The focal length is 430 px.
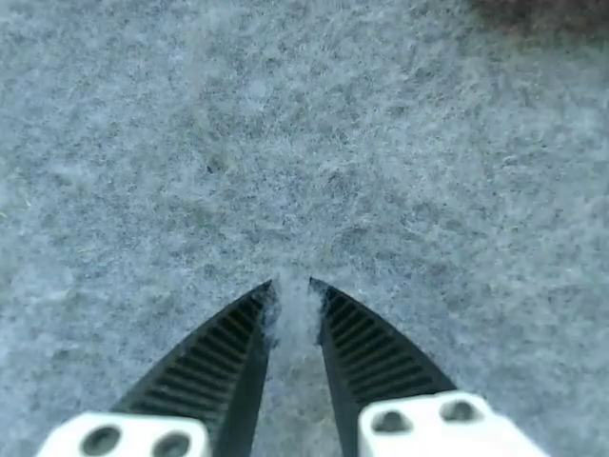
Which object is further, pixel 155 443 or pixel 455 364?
pixel 455 364

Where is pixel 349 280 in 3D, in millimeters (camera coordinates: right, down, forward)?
(14, 16, 135)

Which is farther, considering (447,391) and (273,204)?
(273,204)

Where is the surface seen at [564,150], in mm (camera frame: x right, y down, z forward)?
(82, -25, 136)

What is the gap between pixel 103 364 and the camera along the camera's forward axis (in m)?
0.135

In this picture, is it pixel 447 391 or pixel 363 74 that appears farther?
pixel 363 74

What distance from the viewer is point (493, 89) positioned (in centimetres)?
14.0

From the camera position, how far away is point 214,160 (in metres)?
0.142

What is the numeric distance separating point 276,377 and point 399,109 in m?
0.094

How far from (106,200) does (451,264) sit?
11.3cm

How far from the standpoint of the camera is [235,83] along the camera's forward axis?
0.477 ft

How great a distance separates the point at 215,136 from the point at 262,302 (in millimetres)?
58

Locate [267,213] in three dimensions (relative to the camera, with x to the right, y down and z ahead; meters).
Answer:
(-0.012, -0.005, 0.139)

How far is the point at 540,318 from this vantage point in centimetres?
13.1

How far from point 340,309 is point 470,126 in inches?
2.88

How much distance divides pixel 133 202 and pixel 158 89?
39mm

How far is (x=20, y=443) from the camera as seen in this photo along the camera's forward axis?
0.438ft

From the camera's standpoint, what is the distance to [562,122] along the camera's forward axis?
13.8 cm

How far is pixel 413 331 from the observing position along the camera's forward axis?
0.132 m

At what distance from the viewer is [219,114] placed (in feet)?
0.473

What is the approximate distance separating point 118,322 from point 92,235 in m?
0.029
